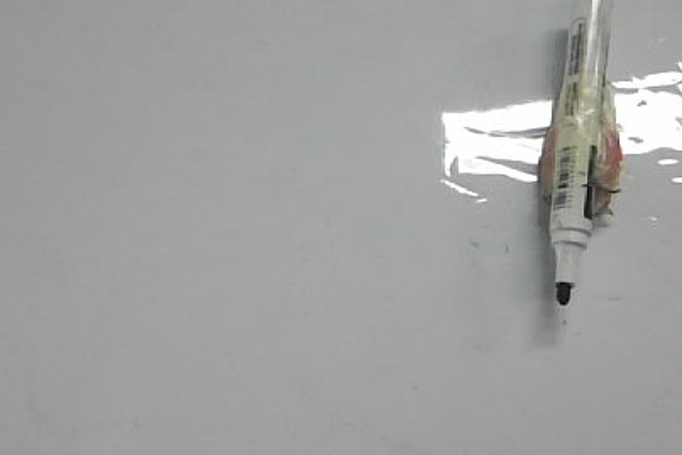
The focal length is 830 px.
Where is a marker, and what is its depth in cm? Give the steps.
Pixel: (574, 137)
Opposite edges: (551, 127), (603, 131)
Size in pixels = sqrt((603 - 551)^2 + (131 - 127)^2) = 52 px
Physical size ≈ 1.9 cm
Distance = focal length * physical size / size in pixels = 830 * 1.9 / 52 = 30.3 cm
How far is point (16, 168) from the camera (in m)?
0.340
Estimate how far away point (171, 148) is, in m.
0.338
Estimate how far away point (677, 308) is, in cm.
30.2
